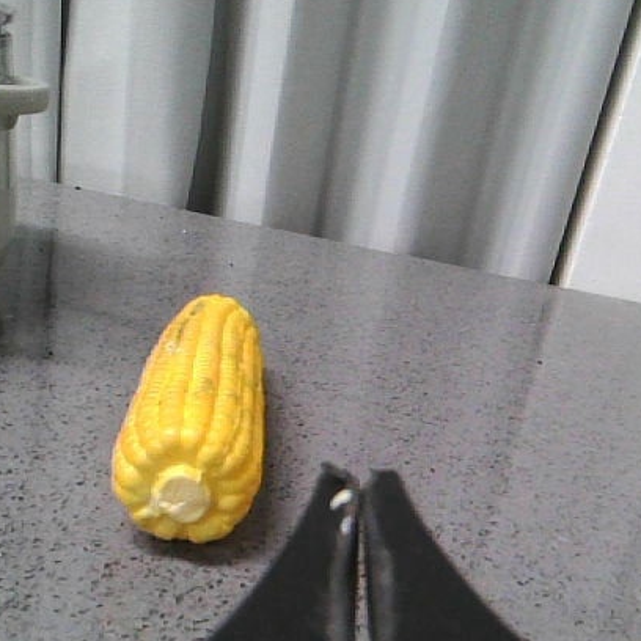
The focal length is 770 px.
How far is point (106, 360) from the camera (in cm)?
37.9
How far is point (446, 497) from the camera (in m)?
0.323
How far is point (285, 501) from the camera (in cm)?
29.8
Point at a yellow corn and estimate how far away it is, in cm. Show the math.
Pixel: (187, 459)
Edges: (127, 413), (262, 422)
Apparent size = √((262 - 127)² + (422 - 413)²) = 135 px
True size ≈ 4.6 cm
Depth = focal length × true size / apparent size = 770 × 4.6 / 135 = 26.2 cm
